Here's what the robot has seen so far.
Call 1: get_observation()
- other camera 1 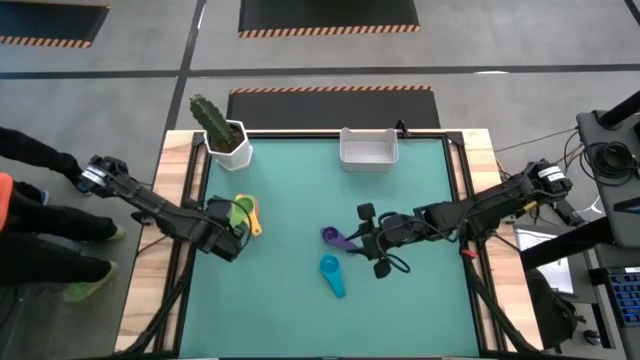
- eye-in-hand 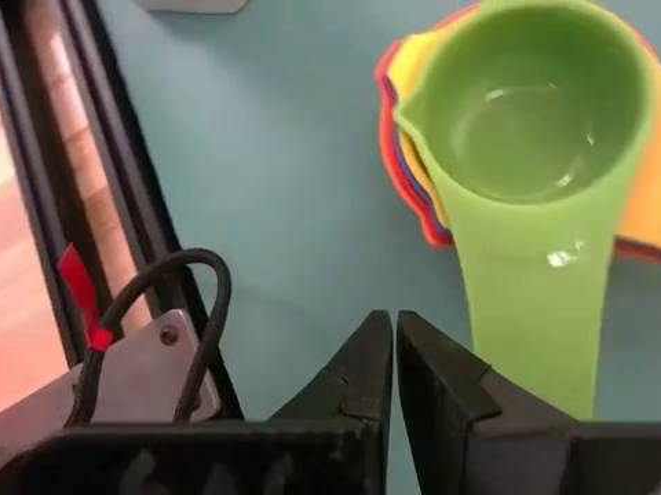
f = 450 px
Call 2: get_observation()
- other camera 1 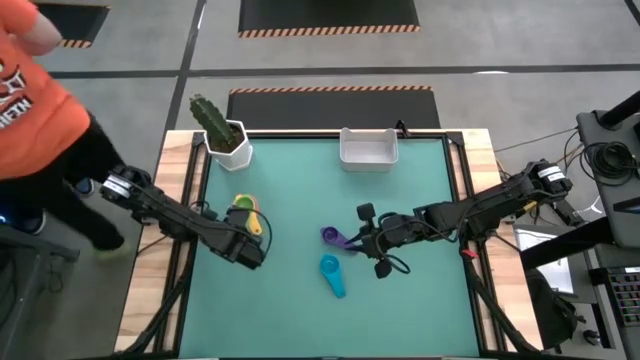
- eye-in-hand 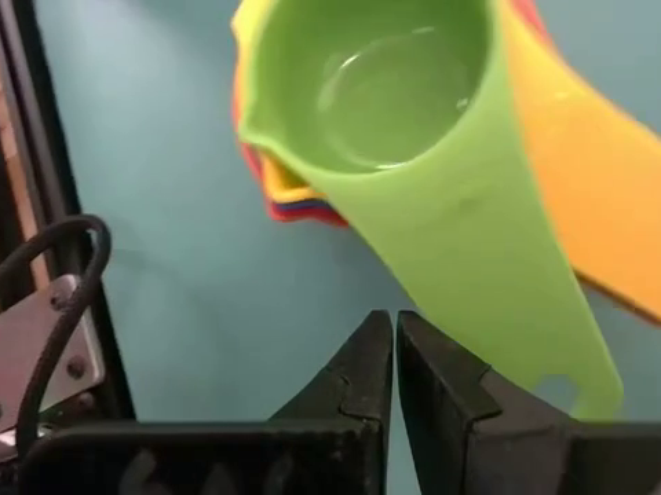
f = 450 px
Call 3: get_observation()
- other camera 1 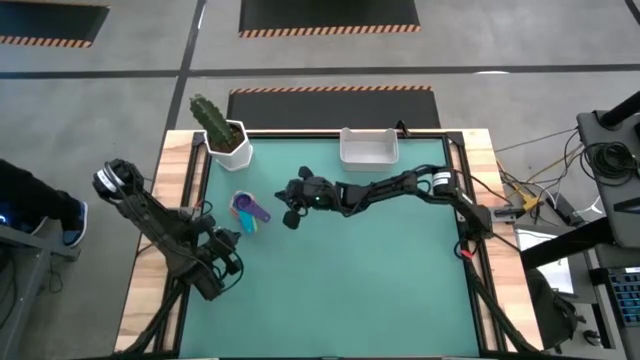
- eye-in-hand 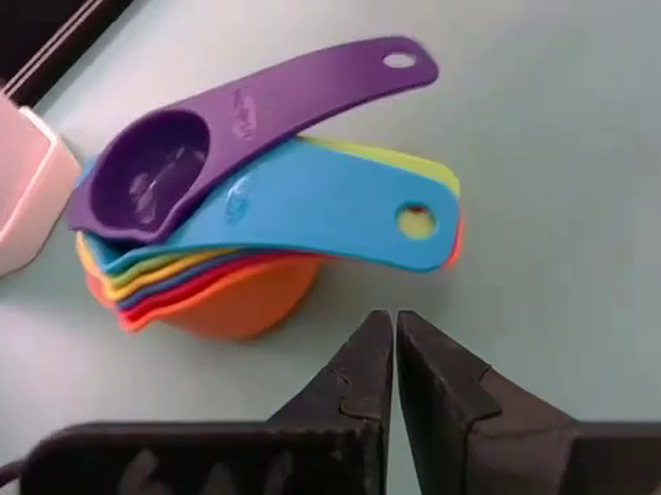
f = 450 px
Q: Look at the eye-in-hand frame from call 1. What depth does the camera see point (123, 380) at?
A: 20.7 cm
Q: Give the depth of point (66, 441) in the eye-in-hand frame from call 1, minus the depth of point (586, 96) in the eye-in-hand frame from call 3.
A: -14.9 cm
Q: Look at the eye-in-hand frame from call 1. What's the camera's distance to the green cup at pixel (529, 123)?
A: 13.8 cm
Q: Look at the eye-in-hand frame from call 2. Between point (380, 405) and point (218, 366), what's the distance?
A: 14.1 cm
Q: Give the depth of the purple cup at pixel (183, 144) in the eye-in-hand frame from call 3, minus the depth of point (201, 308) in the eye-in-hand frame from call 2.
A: -2.9 cm
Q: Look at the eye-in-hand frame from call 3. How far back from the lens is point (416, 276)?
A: 17.7 cm
